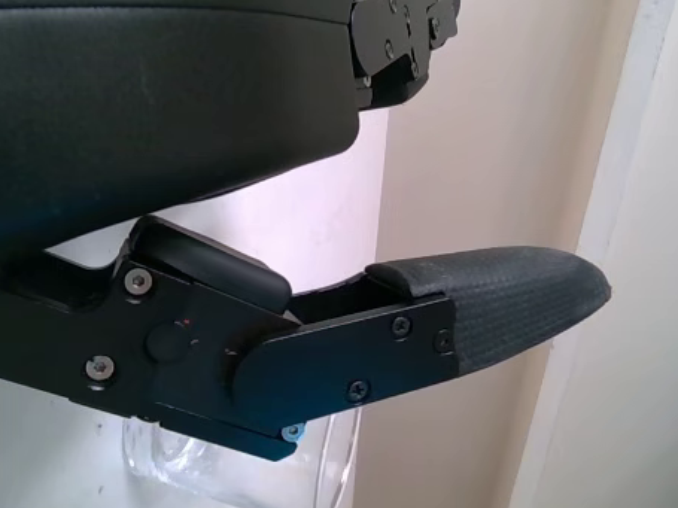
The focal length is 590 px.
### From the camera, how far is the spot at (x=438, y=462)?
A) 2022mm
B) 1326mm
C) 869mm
C

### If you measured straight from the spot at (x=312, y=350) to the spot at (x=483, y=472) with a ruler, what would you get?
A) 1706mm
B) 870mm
B

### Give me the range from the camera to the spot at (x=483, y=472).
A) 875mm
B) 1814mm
A

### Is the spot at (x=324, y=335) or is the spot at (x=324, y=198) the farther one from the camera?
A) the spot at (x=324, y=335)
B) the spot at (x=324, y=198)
B

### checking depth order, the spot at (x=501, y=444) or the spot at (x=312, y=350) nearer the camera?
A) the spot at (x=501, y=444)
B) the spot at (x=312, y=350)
B

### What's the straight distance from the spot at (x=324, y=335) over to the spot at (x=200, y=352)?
20mm

